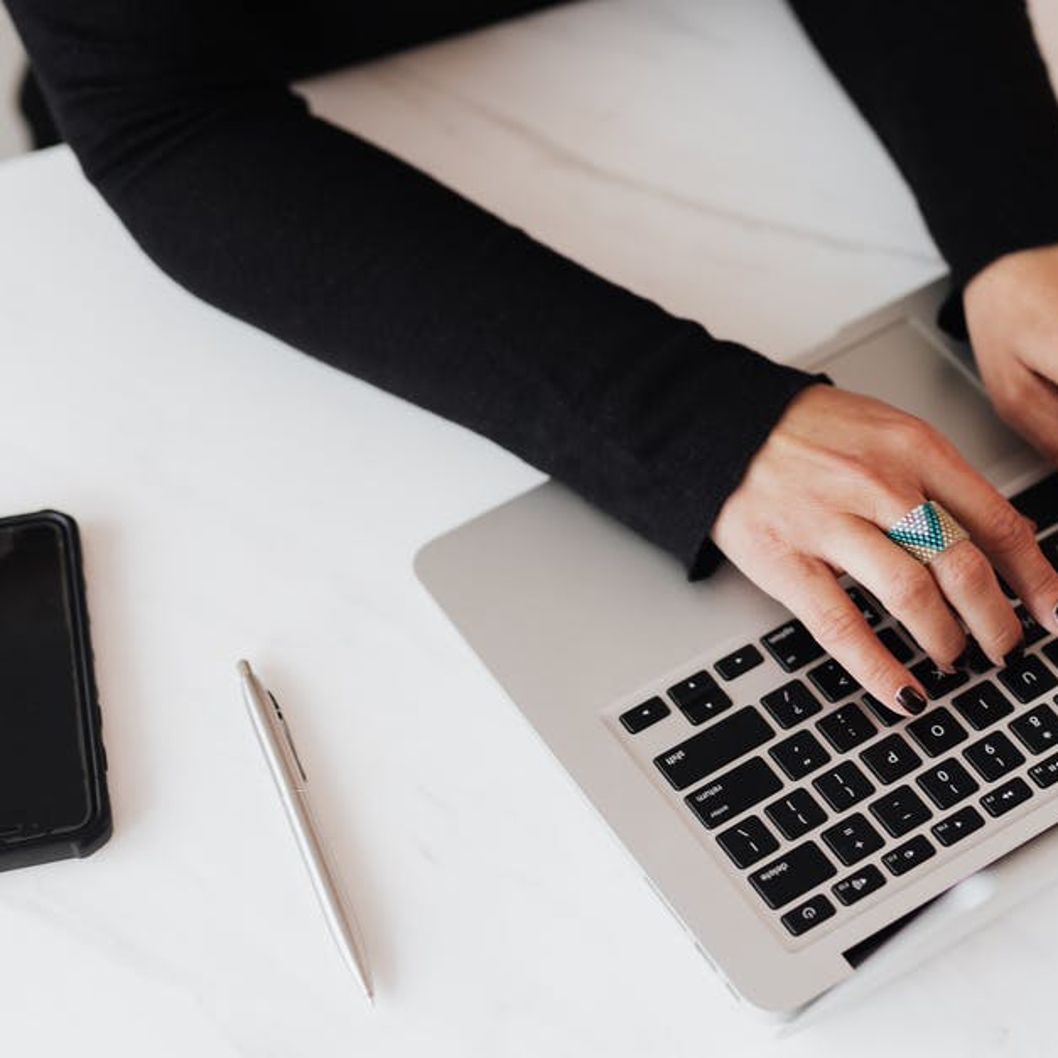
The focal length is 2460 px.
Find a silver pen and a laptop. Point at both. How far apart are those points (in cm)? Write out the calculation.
Silver pen: pixel (301, 817), depth ~ 87.0 cm
Laptop: pixel (999, 741), depth ~ 88.6 cm
Gap in the image plane ~ 25.1 cm
Depth gap = 88.6 - 87.0 = 1.6 cm
Total distance = sqrt(gap in the image plane**2 + depth gap**2) = sqrt(25.1**2 + 1.6**2) = 25.2 cm
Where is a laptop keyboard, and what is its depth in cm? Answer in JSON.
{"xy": [1016, 712], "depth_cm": 89.4}
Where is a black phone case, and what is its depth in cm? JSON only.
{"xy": [83, 706], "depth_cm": 88.7}
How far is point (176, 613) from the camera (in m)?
0.919
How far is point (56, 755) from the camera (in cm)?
87.5
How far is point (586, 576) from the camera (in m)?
0.931
